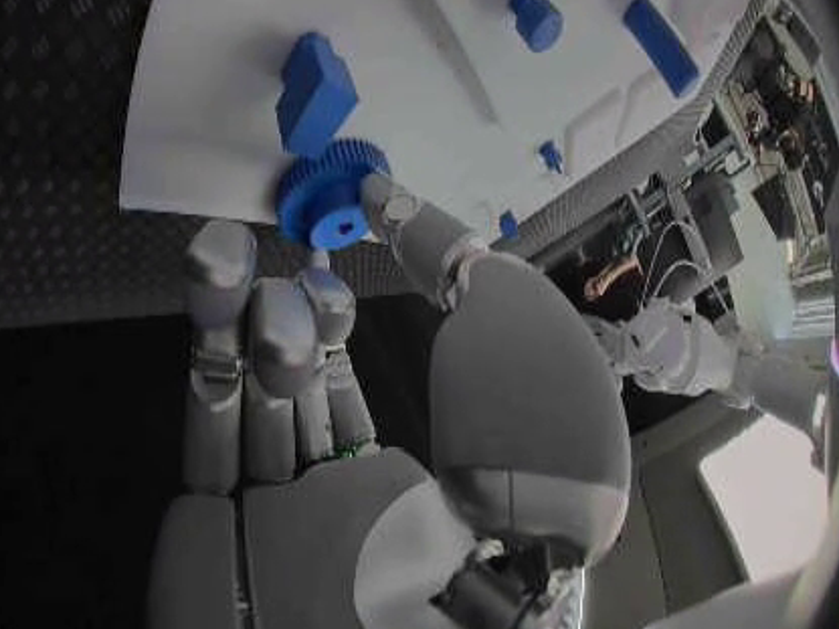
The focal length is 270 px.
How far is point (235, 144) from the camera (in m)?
0.090
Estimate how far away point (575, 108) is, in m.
0.145
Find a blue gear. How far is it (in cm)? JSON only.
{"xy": [318, 199], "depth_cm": 11.7}
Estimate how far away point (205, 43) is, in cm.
5.4
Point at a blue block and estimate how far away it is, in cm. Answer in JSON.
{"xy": [318, 94], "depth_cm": 5.9}
